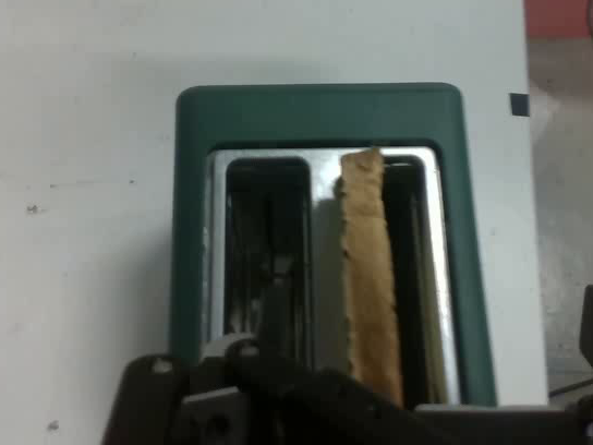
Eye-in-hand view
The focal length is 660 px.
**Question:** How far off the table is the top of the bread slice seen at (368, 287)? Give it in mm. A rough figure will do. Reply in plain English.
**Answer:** Its top is 218 millimeters up.

